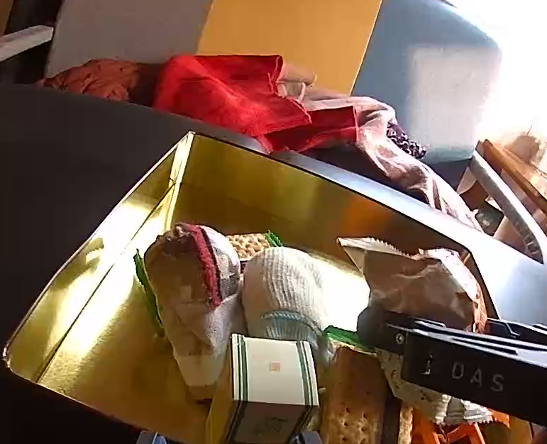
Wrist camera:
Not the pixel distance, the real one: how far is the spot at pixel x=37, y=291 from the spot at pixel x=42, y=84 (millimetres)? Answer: 642 mm
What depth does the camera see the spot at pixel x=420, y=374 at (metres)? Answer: 0.142 m
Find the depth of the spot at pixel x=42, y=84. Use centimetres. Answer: 72.4 cm
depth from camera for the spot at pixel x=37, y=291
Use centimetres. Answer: 24.3 cm
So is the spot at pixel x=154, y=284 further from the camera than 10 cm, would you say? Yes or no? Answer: Yes
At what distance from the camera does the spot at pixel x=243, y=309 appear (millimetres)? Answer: 213 mm
